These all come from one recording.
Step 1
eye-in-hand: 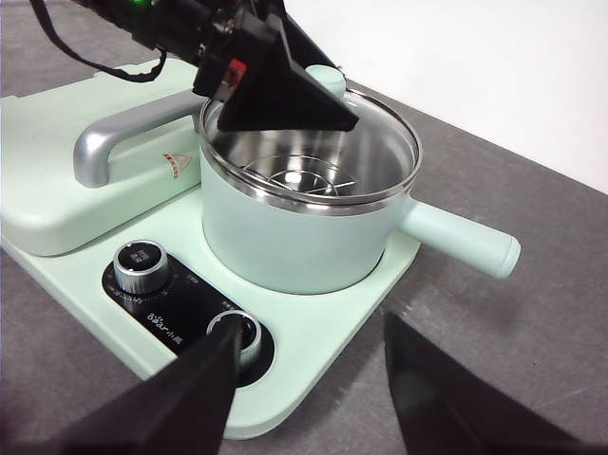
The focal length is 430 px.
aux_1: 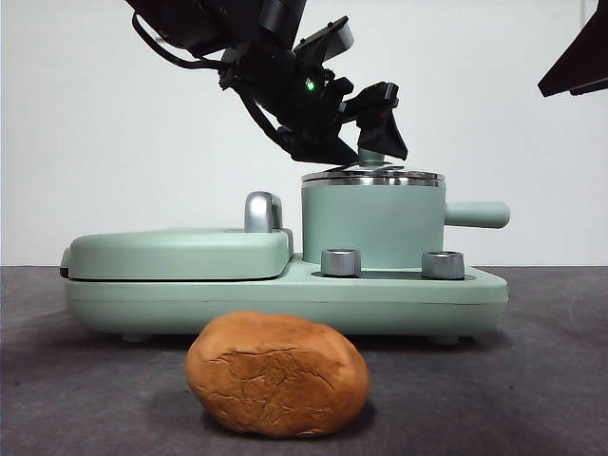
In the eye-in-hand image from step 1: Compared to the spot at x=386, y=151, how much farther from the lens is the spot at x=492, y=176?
9.4 inches
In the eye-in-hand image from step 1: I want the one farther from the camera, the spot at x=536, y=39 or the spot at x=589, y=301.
the spot at x=536, y=39
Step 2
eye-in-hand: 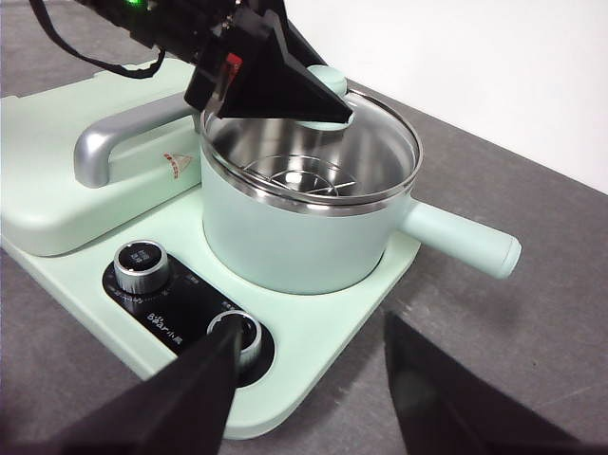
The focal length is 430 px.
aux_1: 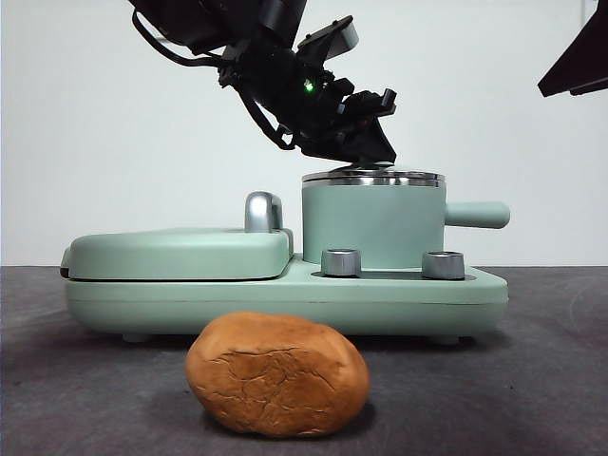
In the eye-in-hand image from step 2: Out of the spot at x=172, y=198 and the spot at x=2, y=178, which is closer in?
the spot at x=2, y=178
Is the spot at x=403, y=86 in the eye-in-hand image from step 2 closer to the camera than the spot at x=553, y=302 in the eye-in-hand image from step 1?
no
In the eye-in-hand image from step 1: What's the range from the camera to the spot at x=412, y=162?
12.0 inches
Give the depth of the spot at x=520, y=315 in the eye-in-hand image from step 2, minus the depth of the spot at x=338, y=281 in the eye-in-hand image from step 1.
3.8 inches
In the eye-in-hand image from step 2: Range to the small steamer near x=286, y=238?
10.7 inches
